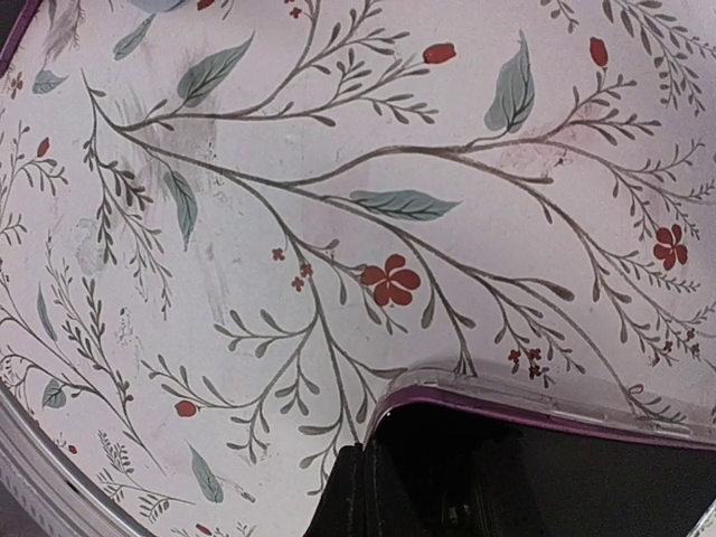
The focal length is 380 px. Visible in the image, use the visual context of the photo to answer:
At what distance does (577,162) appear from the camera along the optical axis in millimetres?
86

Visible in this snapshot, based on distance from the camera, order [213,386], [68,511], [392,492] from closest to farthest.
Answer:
[392,492] → [213,386] → [68,511]

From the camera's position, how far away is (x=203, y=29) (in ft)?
0.312

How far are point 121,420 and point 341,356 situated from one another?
102mm

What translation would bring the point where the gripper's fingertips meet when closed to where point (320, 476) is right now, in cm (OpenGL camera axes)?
(-1.4, -1.8, -2.0)

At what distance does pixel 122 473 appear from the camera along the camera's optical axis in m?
0.134

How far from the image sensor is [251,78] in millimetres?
96

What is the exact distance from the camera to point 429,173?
0.093 meters

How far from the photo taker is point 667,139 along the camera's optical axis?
0.079 m

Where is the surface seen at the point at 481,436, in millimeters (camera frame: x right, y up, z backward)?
(30, -41, -83)

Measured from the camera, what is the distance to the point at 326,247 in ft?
0.329

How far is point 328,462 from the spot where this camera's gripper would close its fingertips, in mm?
25

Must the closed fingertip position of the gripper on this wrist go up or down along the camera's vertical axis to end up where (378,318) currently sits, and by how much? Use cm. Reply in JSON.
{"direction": "up", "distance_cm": 3.8}

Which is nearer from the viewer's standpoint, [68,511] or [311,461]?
[311,461]

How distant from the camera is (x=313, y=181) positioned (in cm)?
9.8

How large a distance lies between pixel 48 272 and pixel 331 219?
124 millimetres

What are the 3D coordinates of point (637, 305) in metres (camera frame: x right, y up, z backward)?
(0.079, -0.011, -0.089)

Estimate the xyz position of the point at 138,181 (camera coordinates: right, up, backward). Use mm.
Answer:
(-71, 27, -107)

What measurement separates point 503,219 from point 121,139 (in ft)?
0.397

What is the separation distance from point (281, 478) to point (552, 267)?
0.110 m

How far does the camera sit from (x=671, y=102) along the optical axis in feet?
0.252

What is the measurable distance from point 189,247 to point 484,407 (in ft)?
0.306

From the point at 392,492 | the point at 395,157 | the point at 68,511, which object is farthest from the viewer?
the point at 68,511

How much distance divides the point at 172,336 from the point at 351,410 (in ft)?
0.205

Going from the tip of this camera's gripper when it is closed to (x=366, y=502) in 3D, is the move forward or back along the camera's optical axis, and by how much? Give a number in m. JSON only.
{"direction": "back", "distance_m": 0.024}

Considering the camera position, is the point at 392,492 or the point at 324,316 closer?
the point at 392,492
